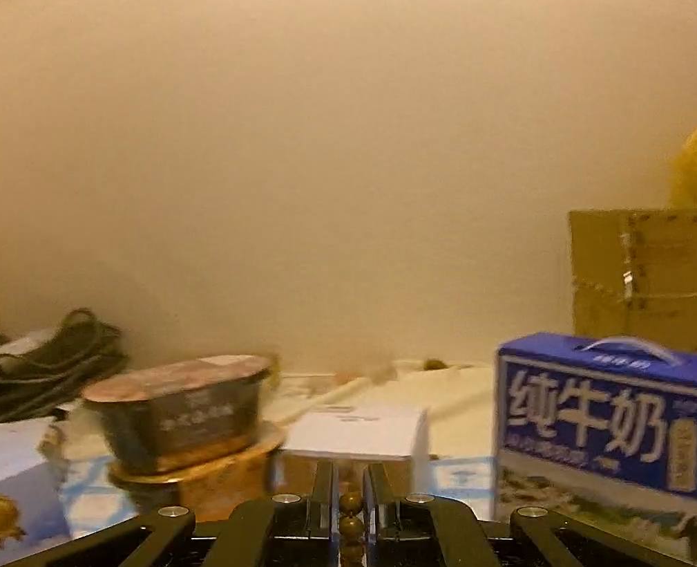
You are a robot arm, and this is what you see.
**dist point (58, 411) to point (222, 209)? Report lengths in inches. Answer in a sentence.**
The vector from point (58, 411) to point (222, 209) has a length of 25.2 in.

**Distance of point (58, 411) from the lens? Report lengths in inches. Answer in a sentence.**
Seen from the camera, point (58, 411) lies at a depth of 36.3 in.

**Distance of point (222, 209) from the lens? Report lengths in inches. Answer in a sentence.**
From the viewpoint of this photo, point (222, 209) is 50.7 in away.

